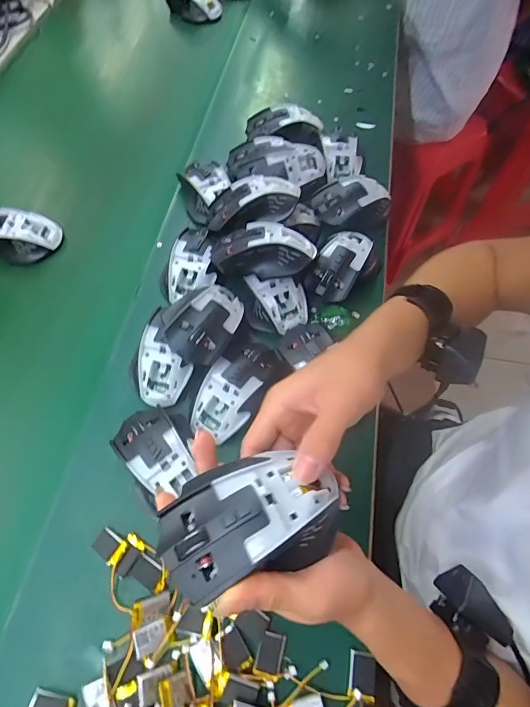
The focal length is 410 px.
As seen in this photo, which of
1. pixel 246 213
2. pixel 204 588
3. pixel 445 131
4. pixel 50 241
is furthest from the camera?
pixel 445 131

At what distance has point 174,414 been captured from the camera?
41.9 centimetres

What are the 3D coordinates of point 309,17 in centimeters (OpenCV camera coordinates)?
(9.0, -68.7, 82.1)

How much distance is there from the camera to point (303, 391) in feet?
0.929

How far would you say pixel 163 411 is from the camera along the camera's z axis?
409 millimetres

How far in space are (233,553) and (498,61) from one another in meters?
1.134

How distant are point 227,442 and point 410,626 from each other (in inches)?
8.25

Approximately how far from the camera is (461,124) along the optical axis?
100.2cm

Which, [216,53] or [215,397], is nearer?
[215,397]

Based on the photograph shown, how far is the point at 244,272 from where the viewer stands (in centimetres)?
45.3

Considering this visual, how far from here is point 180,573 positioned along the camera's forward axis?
230mm

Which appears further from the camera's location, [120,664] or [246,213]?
[246,213]

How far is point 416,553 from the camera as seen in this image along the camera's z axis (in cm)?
42.9

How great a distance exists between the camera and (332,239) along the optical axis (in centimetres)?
50.1

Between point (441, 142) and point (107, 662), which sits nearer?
point (107, 662)

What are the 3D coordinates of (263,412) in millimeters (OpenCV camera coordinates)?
(-1, 42, 289)

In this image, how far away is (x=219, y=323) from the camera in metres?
0.415

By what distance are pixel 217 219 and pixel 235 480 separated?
1.140 feet

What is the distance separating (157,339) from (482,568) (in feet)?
1.255

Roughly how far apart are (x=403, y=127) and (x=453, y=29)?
210 millimetres

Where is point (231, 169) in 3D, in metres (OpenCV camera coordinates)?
(-0.049, -0.268, 0.589)

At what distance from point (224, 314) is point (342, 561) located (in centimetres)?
25.4

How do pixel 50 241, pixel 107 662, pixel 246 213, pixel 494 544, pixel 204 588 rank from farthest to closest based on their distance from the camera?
pixel 50 241, pixel 246 213, pixel 494 544, pixel 107 662, pixel 204 588
